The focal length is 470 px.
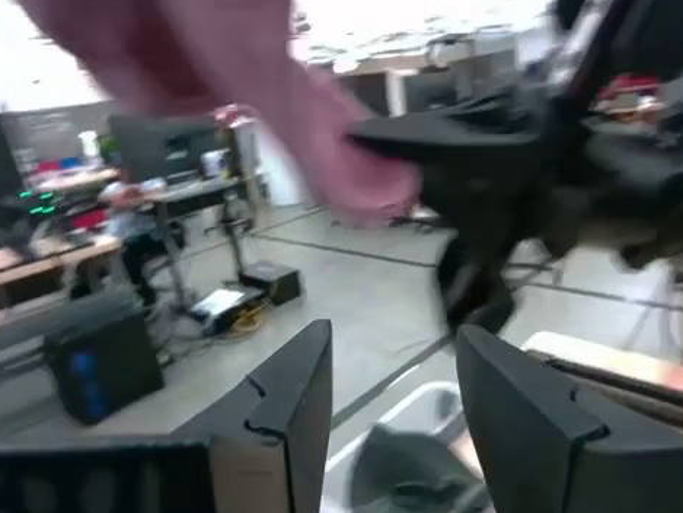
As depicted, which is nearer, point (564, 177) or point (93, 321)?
point (564, 177)

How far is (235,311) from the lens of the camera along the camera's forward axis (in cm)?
325.2

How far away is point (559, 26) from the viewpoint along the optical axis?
19.0 centimetres

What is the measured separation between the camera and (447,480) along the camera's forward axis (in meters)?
0.55

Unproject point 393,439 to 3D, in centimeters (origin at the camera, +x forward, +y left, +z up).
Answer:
(56.5, -6.4, -22.1)

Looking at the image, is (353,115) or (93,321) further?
(93,321)

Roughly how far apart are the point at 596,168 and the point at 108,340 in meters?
2.56

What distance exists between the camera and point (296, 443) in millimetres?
67

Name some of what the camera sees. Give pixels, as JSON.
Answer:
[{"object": "cap", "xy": [207, 67]}]

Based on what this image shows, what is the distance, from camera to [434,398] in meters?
0.70

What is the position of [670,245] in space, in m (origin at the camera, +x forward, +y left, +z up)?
(0.199, -0.144, 0.005)

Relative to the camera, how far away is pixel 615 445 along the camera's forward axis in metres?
0.06

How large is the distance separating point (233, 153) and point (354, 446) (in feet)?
9.51

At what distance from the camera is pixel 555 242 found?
0.20 meters

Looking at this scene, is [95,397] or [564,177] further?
[95,397]

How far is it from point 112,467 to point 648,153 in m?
0.22

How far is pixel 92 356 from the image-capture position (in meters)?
2.33

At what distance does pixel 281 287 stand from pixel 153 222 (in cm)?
104.5
